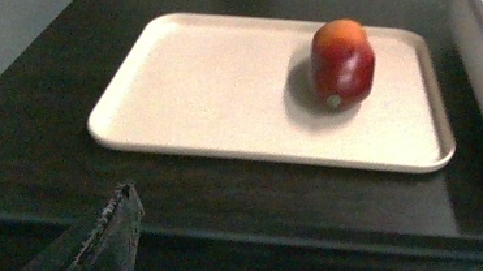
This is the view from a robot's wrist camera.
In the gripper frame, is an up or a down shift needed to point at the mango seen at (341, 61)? Down.
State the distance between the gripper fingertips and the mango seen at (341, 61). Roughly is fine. About 35 cm.
